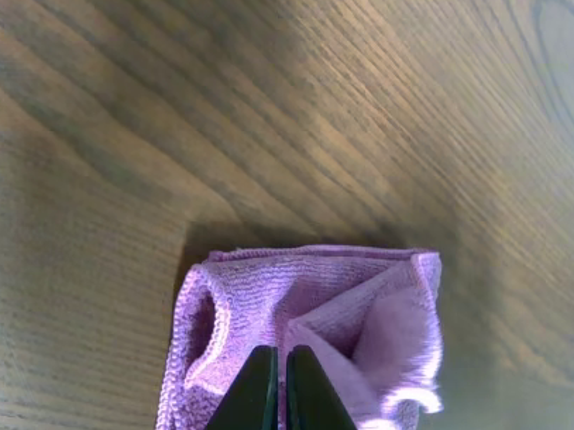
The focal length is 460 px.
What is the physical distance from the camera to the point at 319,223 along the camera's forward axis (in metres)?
0.229

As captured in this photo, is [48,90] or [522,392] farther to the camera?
[522,392]

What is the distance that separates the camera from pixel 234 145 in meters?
0.193

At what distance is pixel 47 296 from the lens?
0.158 metres

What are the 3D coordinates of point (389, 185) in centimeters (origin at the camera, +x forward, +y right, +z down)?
(25.6, 5.7, -1.7)

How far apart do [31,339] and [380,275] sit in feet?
0.471

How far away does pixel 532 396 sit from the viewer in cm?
41.5

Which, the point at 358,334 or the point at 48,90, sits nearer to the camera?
the point at 48,90

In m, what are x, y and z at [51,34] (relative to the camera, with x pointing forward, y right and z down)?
(0.146, -0.077, -0.059)

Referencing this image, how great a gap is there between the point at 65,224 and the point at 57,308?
1.18 inches

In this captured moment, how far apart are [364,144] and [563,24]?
0.236 metres

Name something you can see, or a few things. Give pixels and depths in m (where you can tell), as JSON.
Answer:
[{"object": "cloth", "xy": [303, 319], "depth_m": 0.185}, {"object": "pale curl", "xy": [423, 401]}]

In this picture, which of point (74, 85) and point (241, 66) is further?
point (241, 66)

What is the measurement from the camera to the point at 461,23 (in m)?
0.276

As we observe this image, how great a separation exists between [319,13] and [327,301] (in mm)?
131

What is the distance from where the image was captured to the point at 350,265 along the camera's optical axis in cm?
21.5

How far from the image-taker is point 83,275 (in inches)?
6.45

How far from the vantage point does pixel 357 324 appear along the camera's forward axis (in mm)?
193
